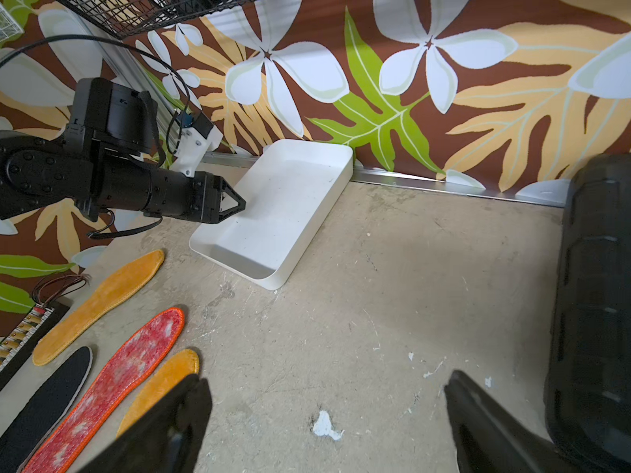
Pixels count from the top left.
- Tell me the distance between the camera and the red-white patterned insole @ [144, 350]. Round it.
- approximately 0.37 m
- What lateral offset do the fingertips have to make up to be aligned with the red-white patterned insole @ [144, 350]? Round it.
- left: 0.25 m
